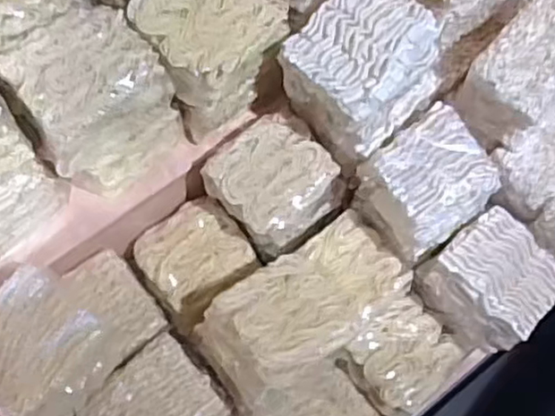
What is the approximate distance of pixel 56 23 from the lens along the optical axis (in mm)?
658

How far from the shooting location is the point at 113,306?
2.450 feet

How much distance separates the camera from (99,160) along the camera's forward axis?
27.58 inches

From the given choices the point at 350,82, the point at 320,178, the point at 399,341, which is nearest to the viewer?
the point at 350,82

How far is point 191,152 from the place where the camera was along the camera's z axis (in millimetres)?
778

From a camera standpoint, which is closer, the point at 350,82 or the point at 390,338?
the point at 350,82

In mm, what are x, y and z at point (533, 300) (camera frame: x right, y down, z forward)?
(275, 99, 731)

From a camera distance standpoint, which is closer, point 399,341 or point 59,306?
point 59,306

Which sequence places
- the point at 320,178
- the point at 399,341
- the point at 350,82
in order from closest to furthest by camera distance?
the point at 350,82 → the point at 320,178 → the point at 399,341

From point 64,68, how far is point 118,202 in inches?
6.80

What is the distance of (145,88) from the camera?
636mm

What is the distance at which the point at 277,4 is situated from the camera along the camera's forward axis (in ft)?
2.217

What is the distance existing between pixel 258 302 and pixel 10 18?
34.9cm

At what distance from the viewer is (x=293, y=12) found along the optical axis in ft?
2.300

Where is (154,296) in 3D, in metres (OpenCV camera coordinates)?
(-0.137, 0.099, 0.783)

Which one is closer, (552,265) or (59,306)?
(59,306)

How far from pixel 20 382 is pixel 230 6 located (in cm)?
39.3

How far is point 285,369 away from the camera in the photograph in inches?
25.89

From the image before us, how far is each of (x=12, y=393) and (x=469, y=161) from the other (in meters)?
0.487

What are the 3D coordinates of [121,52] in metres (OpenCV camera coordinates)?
(-0.139, -0.139, 0.633)

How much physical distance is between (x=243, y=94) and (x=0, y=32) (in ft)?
0.765

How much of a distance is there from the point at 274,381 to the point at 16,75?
36.6 centimetres

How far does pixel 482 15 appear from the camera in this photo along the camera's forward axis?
777mm
